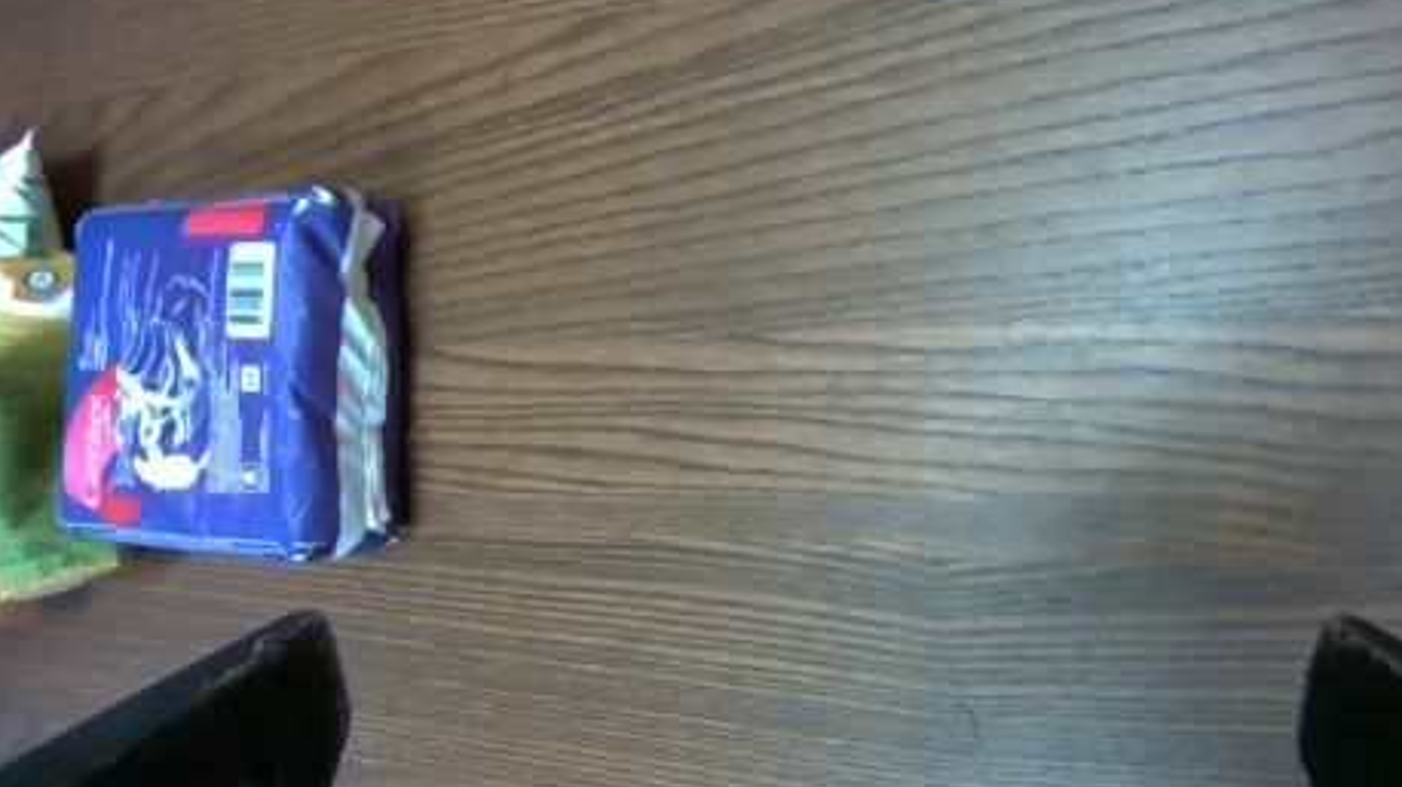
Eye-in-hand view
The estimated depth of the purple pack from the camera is 0.350 metres.
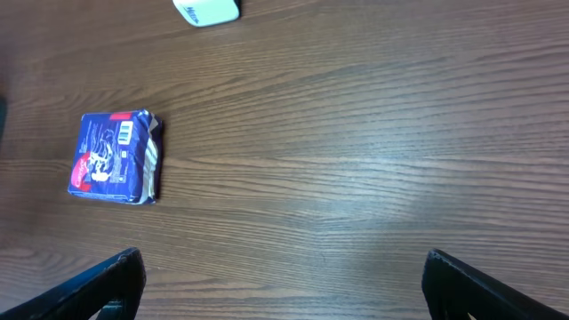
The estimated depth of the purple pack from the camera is 0.397 metres.
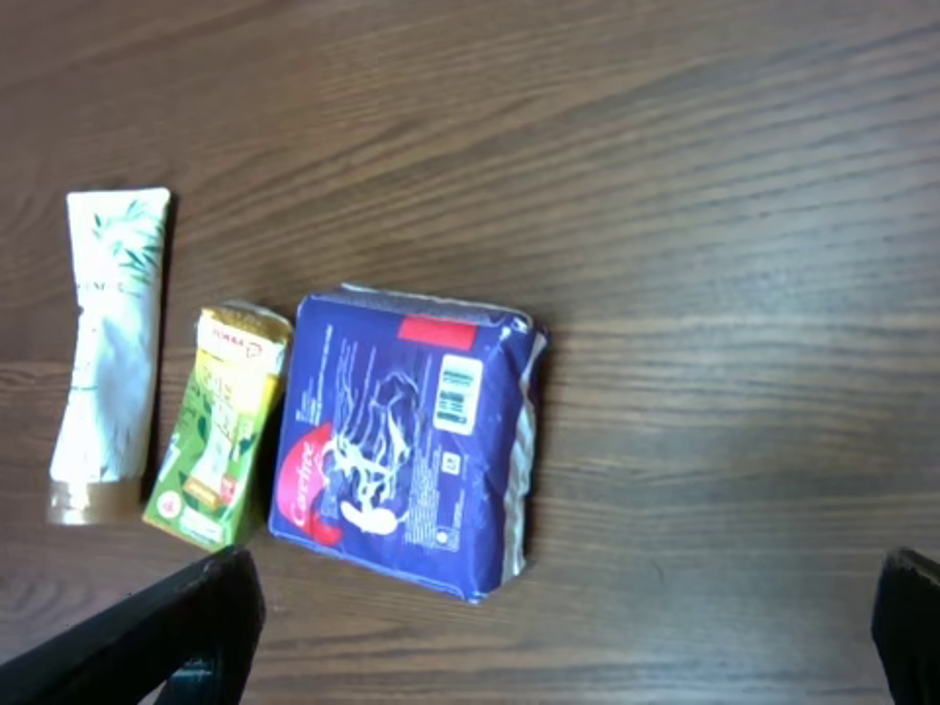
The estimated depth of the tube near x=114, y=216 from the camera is 0.409 metres.
